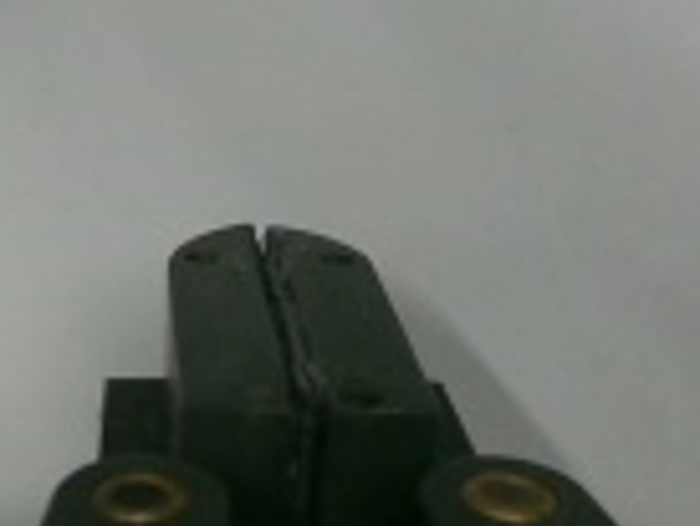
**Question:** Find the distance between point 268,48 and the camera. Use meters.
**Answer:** Maybe 0.127 meters.

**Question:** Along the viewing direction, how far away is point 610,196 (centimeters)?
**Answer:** Looks like 11.9 centimeters.

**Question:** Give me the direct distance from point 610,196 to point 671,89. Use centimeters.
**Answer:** About 1.4 centimeters apart.

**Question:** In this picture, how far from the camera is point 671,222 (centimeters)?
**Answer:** Approximately 11.8 centimeters.

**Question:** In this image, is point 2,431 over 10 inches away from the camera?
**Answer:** No.

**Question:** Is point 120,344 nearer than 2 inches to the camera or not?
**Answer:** No.

